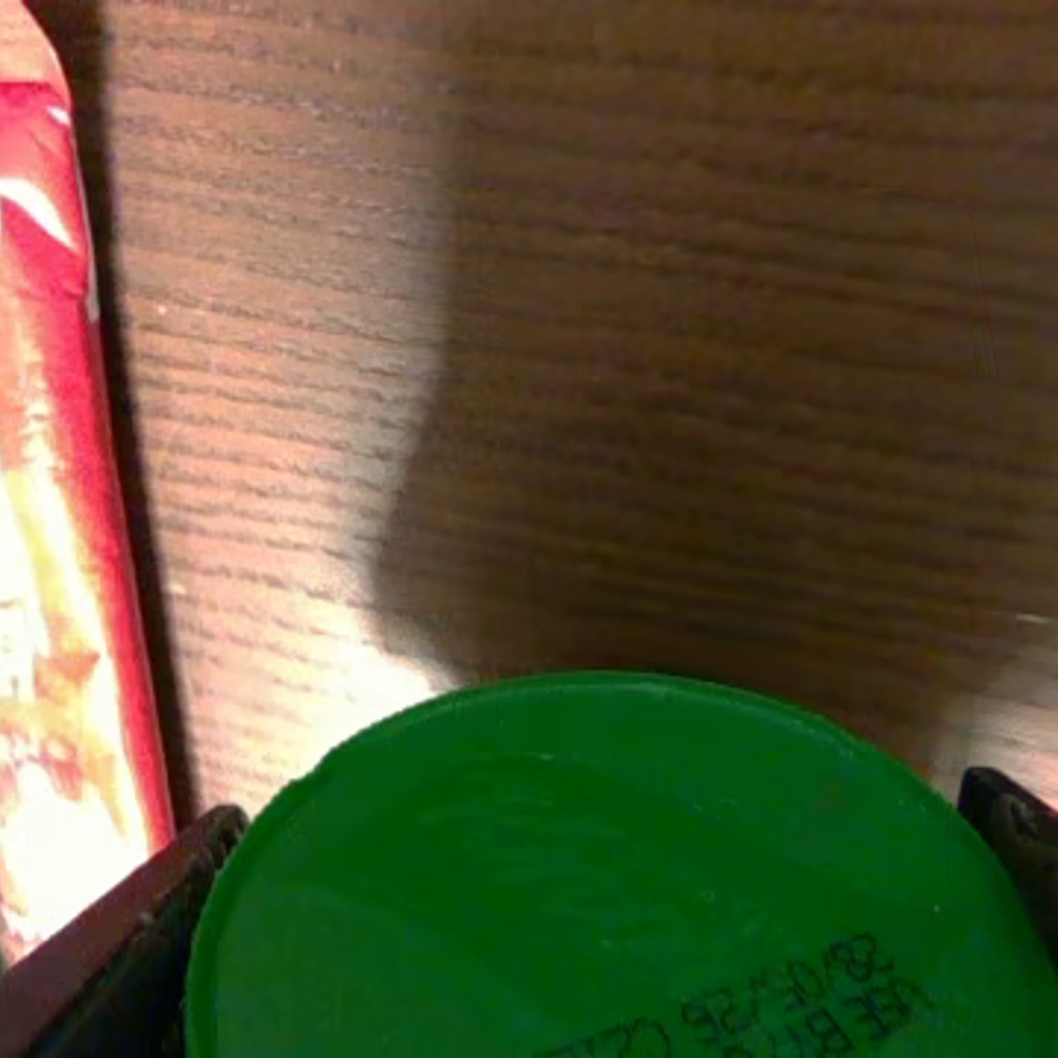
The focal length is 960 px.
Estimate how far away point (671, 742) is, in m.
0.09
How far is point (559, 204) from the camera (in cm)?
9.4
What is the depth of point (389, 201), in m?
0.10
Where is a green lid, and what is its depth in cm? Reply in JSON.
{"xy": [603, 865], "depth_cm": 7.7}
